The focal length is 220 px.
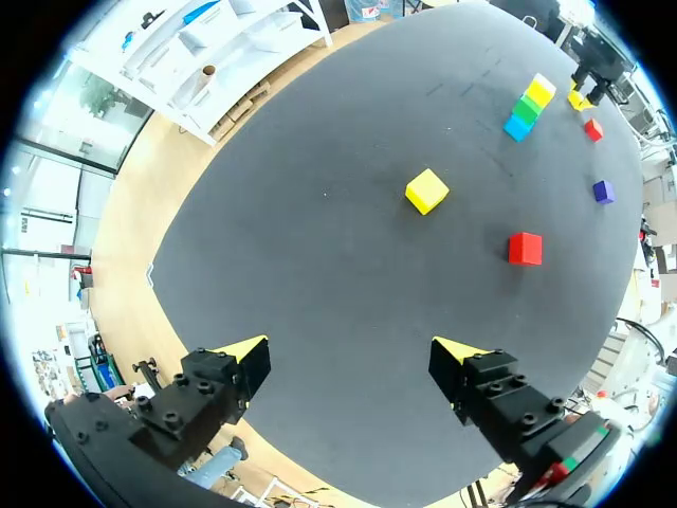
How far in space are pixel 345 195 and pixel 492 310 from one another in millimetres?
209

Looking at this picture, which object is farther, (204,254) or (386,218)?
(204,254)

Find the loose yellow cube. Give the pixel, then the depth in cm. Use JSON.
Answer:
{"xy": [425, 191], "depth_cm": 19.4}

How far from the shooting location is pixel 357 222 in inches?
9.25

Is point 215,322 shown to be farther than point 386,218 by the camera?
Yes

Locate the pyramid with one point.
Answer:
(526, 106)

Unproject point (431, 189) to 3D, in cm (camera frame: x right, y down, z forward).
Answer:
(7.8, -6.5, 19.3)

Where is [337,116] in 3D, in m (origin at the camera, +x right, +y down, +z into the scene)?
(-0.014, -0.182, 0.245)

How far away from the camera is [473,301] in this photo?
210 mm

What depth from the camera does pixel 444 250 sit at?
218 mm

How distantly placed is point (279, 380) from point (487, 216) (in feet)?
1.037

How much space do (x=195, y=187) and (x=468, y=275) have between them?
39.9cm

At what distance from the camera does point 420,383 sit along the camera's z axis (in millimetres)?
215

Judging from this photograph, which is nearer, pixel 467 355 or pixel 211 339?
pixel 467 355

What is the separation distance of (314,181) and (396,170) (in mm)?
93

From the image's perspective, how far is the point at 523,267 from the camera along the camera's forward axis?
20.0 cm

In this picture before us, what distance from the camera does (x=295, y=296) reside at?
0.243m

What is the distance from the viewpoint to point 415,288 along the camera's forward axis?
22.2cm

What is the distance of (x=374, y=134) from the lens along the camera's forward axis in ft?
0.773
